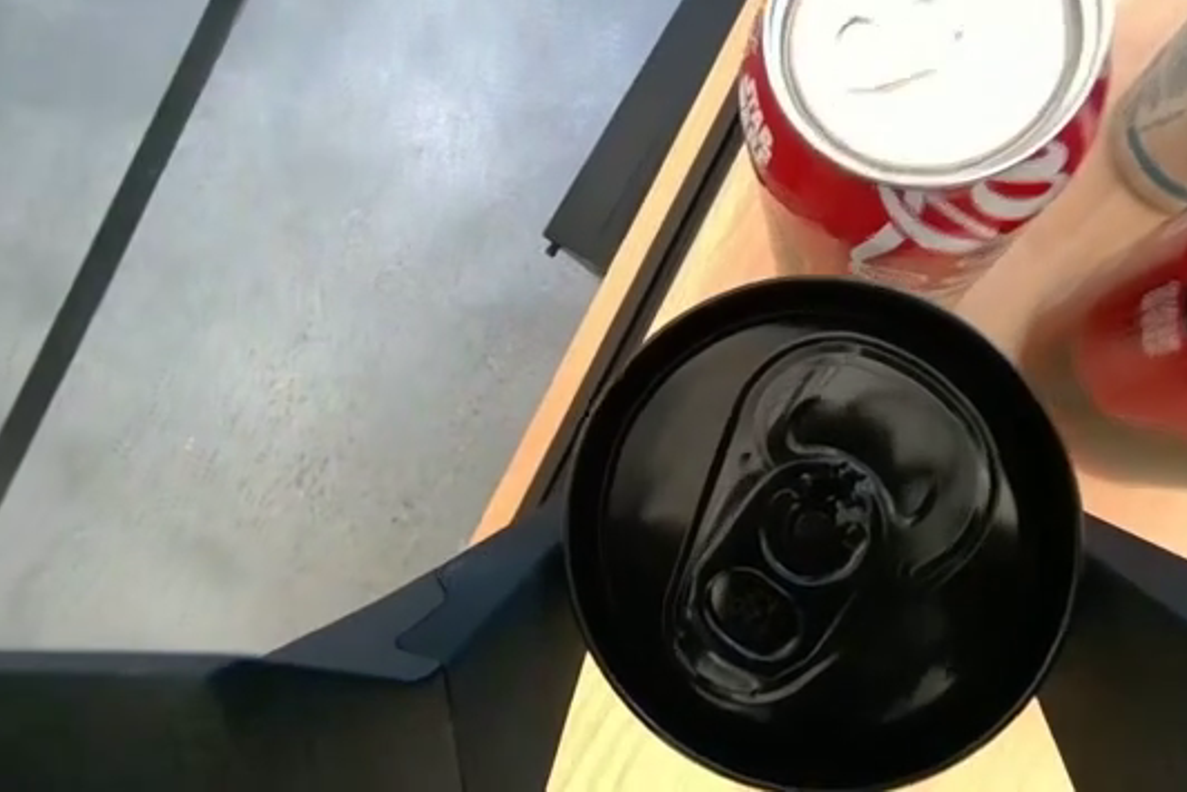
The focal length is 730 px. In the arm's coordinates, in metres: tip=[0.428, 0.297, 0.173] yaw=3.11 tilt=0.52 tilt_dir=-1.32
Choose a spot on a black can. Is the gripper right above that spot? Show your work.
Black can: at (824, 532)
Spot straight below the gripper: (769, 524)
Gap right in the picture ≈ 0.008 m
Gap up in the picture ≈ -0.001 m
Picture right, in the arm's axes = (cos(yaw), sin(yaw)) = (cos(3.11), sin(3.11)) = (-1.000, 0.032)
Picture up, in the arm's axes = (-sin(yaw), cos(yaw)) = (-0.032, -1.000)
Move = gap right × picture right + gap up × picture up = 0.008 × (-1.000, 0.032) + (-0.001) × (-0.032, -1.000) = (-0.008, 0.001) m
Target = tip + move = (0.428, 0.297) + (-0.008, 0.001) = (0.420, 0.298) m
Length of the move = √((-0.008)² + 0.001²) = 0.008 m
Lined up (within 0.02 m)? 0.008 < 0.02, so yes
